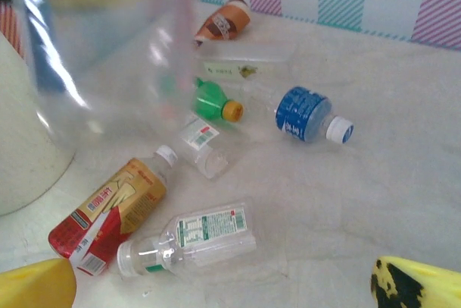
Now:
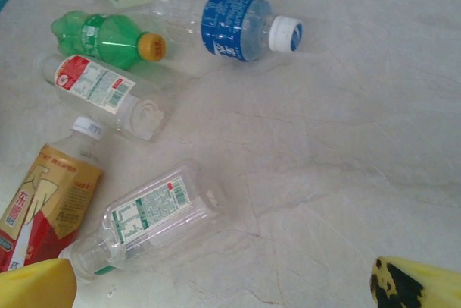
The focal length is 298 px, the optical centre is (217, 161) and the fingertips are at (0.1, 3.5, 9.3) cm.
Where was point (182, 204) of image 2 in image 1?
[239, 228]
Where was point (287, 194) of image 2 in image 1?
[317, 249]
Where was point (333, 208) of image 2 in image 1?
[353, 269]
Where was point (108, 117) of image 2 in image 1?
[191, 152]
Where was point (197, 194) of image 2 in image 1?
[252, 225]
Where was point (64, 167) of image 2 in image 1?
[145, 178]
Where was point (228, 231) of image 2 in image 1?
[261, 266]
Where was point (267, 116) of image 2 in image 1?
[311, 185]
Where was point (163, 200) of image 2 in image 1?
[225, 222]
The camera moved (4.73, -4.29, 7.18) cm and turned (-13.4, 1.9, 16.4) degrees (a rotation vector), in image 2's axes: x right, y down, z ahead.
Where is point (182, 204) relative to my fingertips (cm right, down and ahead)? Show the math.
Match in image 1: (239, 228)
Lens distortion: small
Corrected for the turn = (239, 228) rotated by (13.4, -1.9, -16.4) degrees = (237, 151)
Shift in x = 237 - 182 = 55 px
Pixels from centre = 237 - 217 = 20 px
Depth = (focal length * move right - pixels from centre * move ahead) / shift = (298 * 4.73 - 20 * 7.18) / 55 = (1409.54 - 143.6) / 55 = 1265.94 / 55 = 23.0 cm
Right of the camera = (x - centre x) * depth / focal length = (182 - 217) * 23.0 / 298 = -2.7 cm
Down from the camera = (y - centre y) * depth / focal length = (204 - 161) * 23.0 / 298 = 3.3 cm
Offset = (right, down, depth) - fingertips = (-2.7, 3.3, 23.0) - (0.1, 3.5, 9.3) = (-2.8, -0.2, 13.7) cm
Between the fingers? no
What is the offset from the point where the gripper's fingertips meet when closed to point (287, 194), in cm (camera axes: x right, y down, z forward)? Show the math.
Match in image 1: (317, 249)
Lens distortion: small
Corrected for the turn = (317, 249) rotated by (13.4, -1.9, -16.4) degrees = (314, 149)
Shift in y = 149 - 194 = -45 px
Pixels from centre = 149 - 161 = -12 px
Depth = (focal length * move down - pixels from centre * move ahead) / shift = (298 * (-4.29) - (-12) * 7.18) / (-45) = (-1278.42 - (-86.16)) / (-45) = -1192.26 / (-45) = 26.5 cm
Right of the camera = (x - centre x) * depth / focal length = (287 - 217) * 26.5 / 298 = 6.2 cm
Down from the camera = (y - centre y) * depth / focal length = (194 - 161) * 26.5 / 298 = 2.9 cm
Offset = (right, down, depth) - fingertips = (6.2, 2.9, 26.5) - (0.1, 3.5, 9.3) = (6.1, -0.6, 17.2) cm
Between the fingers? no
